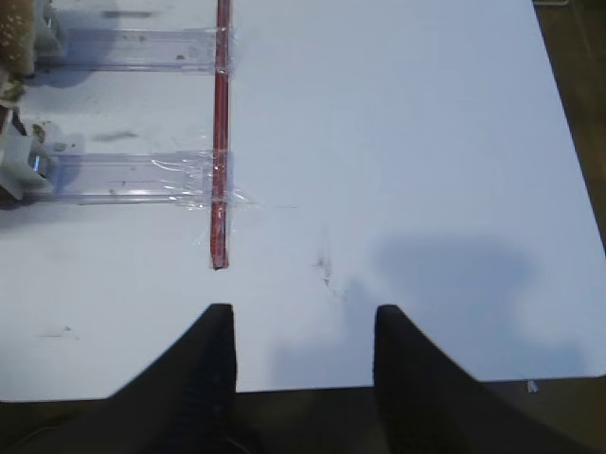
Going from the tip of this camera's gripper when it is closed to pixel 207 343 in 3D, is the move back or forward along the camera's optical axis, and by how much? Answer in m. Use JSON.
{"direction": "back", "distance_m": 0.025}

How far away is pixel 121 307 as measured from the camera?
0.954 feet

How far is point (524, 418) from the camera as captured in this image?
7.1 centimetres

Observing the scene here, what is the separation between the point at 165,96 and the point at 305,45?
0.382ft

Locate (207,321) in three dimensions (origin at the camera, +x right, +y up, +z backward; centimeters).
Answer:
(-2.2, -2.5, -10.5)

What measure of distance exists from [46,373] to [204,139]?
178 millimetres

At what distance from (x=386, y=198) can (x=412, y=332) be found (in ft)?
0.763

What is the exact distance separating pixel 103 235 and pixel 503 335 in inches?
10.54

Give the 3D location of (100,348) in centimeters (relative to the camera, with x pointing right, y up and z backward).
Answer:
(-12.4, -8.2, -28.2)

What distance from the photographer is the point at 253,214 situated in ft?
1.041

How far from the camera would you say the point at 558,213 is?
0.331 meters

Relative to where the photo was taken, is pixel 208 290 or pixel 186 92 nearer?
pixel 208 290

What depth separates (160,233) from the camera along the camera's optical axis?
0.309m

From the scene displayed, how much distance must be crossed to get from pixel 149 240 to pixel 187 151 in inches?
2.72

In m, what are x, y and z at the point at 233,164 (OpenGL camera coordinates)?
(-0.051, 0.035, -0.329)

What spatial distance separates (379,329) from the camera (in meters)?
0.108

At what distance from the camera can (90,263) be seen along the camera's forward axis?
0.981ft

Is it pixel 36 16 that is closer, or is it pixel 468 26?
pixel 36 16

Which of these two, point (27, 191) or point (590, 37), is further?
point (590, 37)

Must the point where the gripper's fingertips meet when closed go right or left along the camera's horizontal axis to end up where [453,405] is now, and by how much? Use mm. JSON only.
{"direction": "right", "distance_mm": 24}

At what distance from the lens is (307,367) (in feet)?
0.938

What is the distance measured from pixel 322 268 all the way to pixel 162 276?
10.4cm

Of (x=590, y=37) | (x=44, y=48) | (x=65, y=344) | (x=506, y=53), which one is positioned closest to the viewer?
(x=65, y=344)

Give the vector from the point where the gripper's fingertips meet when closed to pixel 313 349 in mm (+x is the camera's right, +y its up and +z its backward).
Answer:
(5, -53, -170)

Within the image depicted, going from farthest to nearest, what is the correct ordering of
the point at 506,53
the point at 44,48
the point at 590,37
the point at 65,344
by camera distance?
the point at 590,37 → the point at 506,53 → the point at 44,48 → the point at 65,344

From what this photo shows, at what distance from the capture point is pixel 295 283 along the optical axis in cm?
30.3

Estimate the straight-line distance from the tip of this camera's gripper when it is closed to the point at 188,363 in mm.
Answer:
39
